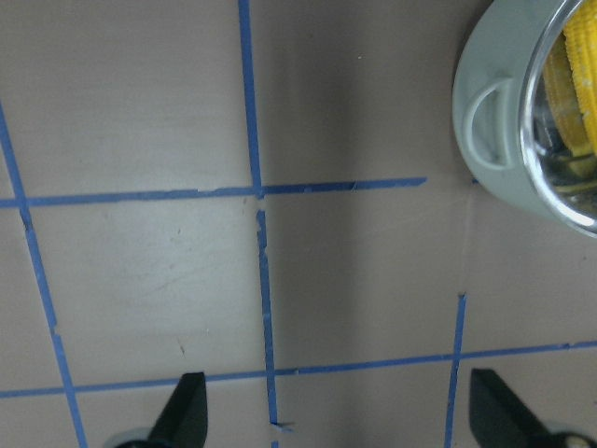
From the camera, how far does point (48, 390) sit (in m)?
0.52

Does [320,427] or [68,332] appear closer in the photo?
[68,332]

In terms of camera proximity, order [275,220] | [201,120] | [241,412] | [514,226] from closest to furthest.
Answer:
[201,120], [275,220], [514,226], [241,412]

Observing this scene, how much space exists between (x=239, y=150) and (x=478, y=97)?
0.23 m

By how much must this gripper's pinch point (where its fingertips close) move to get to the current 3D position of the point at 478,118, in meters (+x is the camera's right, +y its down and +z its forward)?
(0.132, -0.145, 0.192)

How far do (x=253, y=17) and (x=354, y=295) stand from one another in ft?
1.04

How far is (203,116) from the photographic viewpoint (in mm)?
429

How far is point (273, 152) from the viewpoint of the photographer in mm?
447

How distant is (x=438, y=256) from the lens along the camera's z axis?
0.51m

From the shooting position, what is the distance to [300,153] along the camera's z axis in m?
0.45

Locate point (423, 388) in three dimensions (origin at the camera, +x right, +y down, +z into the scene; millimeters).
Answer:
(160, 214, 569)

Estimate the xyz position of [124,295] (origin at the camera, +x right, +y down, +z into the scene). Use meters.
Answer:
(-0.197, 0.078, 0.484)

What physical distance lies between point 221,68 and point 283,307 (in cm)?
27.0

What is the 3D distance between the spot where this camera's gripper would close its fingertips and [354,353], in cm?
39.7

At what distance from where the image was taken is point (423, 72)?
1.429ft

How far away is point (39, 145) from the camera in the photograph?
42.2cm

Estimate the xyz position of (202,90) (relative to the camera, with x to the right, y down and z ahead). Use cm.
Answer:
(-9.5, -13.2, 42.0)

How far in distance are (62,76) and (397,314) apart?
43.9 cm

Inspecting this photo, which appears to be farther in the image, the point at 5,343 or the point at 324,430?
the point at 324,430

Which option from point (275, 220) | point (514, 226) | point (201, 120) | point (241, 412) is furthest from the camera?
point (241, 412)

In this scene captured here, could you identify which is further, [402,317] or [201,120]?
[402,317]

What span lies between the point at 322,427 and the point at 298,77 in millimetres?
441

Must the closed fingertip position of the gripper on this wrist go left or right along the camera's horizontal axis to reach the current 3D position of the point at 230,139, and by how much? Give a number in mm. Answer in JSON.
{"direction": "left", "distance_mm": 84}

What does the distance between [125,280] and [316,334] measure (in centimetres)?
23.0

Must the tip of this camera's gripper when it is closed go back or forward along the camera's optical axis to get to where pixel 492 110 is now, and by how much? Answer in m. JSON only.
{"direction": "forward", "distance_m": 0.183}

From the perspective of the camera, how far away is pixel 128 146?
16.96 inches

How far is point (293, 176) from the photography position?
45.8 cm
